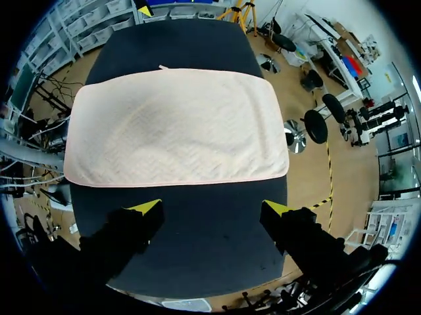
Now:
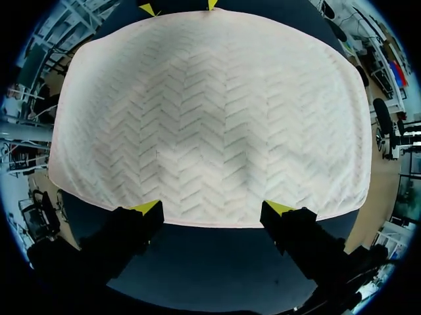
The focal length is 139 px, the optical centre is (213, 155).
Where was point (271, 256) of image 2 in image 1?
[207, 209]
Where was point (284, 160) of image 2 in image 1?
[198, 148]
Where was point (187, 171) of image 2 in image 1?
[152, 158]
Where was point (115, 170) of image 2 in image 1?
[116, 164]
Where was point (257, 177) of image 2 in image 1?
[184, 157]
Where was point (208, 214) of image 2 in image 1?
[164, 178]
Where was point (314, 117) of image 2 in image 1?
[216, 123]
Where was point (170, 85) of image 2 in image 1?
[142, 120]
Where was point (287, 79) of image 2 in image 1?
[199, 107]
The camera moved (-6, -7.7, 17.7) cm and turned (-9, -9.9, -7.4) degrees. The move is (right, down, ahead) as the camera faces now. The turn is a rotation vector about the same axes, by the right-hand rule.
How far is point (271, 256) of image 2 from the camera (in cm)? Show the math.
Same point in image 1: (207, 209)
Lens distortion: too large to triangulate
Depth ~ 15.7 cm
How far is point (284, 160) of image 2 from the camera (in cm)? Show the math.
Same point in image 1: (198, 148)
Lens distortion: too large to triangulate
Depth ~ 15.2 cm
